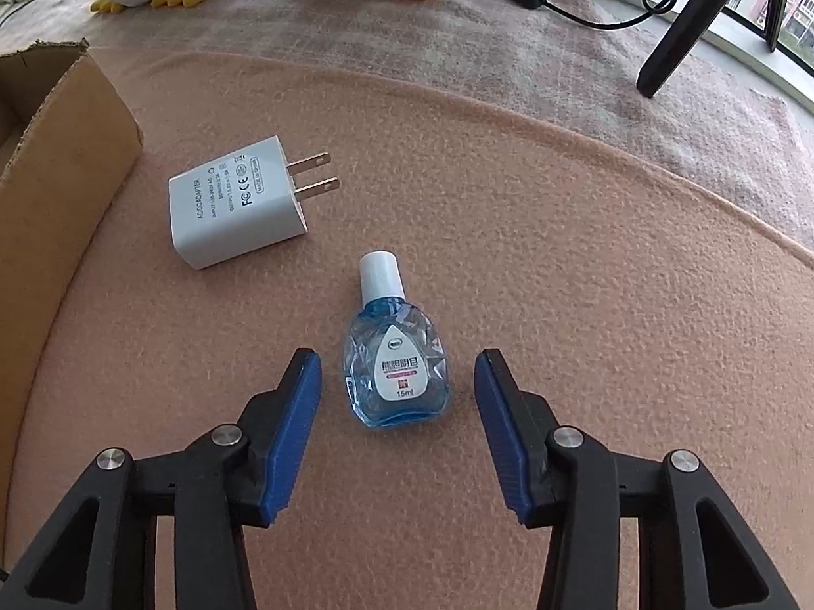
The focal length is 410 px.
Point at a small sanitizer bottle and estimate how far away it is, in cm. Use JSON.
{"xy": [395, 371], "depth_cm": 11.2}
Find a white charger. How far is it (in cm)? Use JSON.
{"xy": [235, 205], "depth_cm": 12.9}
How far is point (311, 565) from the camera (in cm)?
10.1
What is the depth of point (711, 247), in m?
0.15
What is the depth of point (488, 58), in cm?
19.3
